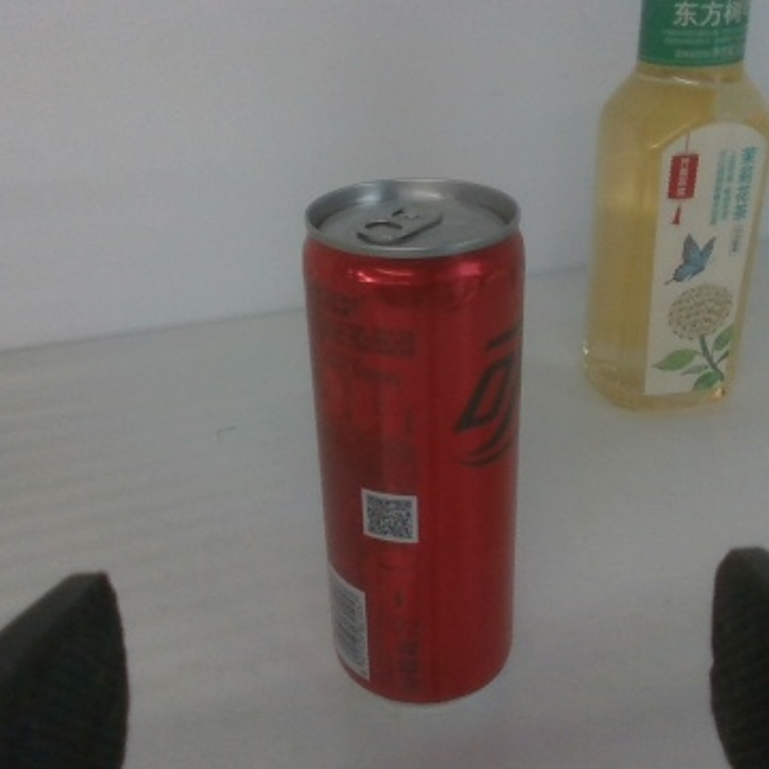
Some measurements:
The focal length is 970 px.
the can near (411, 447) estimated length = 14.9 cm
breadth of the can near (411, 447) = 5.2 cm
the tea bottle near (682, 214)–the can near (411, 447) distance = 20.8 cm
